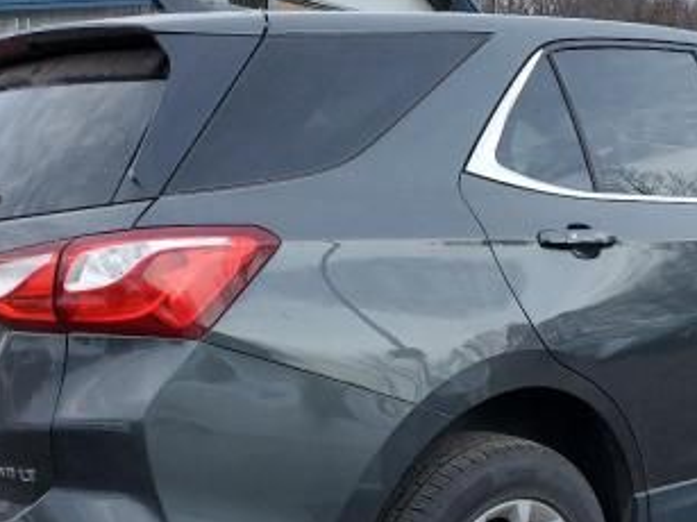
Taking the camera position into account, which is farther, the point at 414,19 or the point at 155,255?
the point at 414,19

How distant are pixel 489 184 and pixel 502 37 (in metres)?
0.46

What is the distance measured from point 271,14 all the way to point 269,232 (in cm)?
65

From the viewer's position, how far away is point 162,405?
2265 millimetres

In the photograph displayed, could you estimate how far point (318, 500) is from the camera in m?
2.37

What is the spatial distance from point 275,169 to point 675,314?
1172 mm

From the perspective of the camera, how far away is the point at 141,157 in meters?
2.49

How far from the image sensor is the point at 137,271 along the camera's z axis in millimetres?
2328

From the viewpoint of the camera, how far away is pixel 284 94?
264cm

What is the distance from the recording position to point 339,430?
7.83ft

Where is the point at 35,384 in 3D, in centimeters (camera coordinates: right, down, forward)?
(-60, 24, 237)

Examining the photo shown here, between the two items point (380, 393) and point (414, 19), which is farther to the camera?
point (414, 19)

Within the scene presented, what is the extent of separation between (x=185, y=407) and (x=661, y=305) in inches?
53.0

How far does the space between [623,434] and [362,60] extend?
113 centimetres

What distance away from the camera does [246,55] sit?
8.69ft

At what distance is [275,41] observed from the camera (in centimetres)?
271

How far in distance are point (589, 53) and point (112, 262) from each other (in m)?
1.54

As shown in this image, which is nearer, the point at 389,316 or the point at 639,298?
the point at 389,316

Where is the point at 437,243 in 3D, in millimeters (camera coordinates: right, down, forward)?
(196, -38, 2614)

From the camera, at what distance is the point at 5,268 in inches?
97.0

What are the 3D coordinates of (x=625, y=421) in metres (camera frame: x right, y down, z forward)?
(0.70, 0.41, 2.93)
